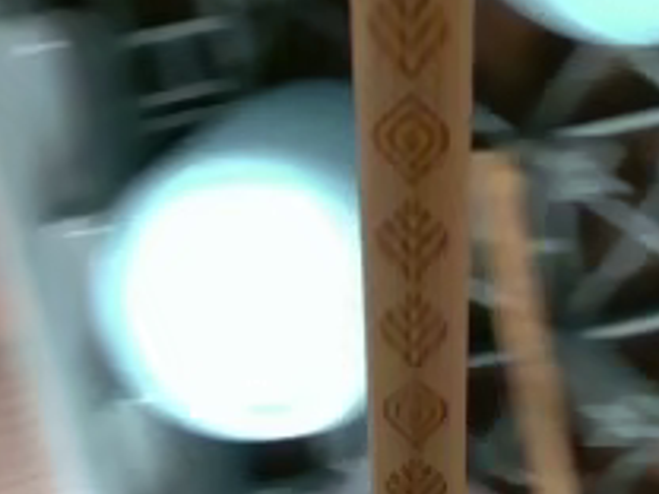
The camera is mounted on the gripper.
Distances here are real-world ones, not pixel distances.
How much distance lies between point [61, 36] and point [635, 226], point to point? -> around 0.155m
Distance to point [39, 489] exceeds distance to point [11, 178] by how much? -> around 0.115m
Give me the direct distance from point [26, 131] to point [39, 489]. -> around 0.141m
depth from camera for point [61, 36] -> around 0.230m
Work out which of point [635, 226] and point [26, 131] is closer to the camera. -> point [26, 131]
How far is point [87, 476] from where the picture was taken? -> around 0.202m
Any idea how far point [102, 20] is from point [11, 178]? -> around 0.084m
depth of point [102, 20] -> around 0.268m
